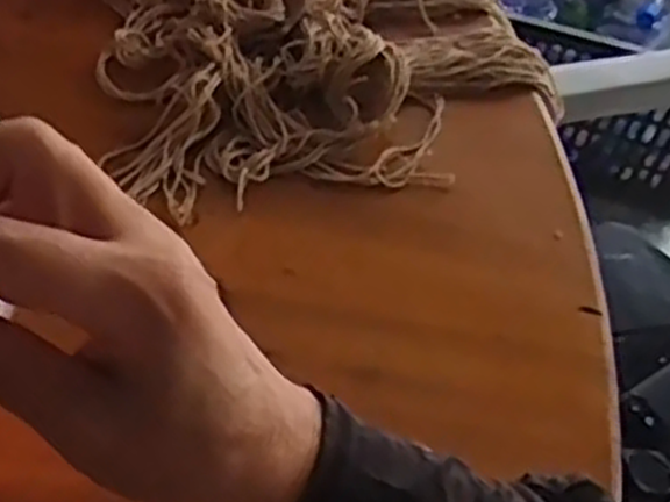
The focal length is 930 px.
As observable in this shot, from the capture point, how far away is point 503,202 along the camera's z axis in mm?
504

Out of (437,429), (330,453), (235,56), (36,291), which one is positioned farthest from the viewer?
(235,56)

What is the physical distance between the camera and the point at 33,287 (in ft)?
0.69

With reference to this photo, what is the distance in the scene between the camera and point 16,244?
0.679 ft

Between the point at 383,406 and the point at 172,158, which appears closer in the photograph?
the point at 383,406

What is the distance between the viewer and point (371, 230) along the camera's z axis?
0.48 metres

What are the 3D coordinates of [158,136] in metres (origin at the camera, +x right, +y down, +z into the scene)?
(-0.095, -0.062, 0.497)

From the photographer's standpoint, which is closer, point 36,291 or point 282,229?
point 36,291

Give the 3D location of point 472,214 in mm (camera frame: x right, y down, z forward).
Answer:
(71, -19, 496)

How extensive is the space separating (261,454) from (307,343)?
182 millimetres

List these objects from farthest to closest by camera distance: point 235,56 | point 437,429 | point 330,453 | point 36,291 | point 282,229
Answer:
point 235,56 → point 282,229 → point 437,429 → point 330,453 → point 36,291

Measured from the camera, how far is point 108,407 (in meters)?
0.23

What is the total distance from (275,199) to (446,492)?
23.8cm

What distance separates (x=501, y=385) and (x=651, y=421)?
0.48 m

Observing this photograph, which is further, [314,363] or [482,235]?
[482,235]

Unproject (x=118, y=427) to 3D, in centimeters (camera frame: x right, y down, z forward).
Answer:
(-5.5, 4.5, 23.0)

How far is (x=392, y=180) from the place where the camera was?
505 mm

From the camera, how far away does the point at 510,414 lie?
43.0cm

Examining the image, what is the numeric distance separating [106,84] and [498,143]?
0.23 metres

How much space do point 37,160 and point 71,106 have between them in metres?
0.32

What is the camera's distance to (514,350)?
17.75 inches

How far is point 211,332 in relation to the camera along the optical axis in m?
0.23
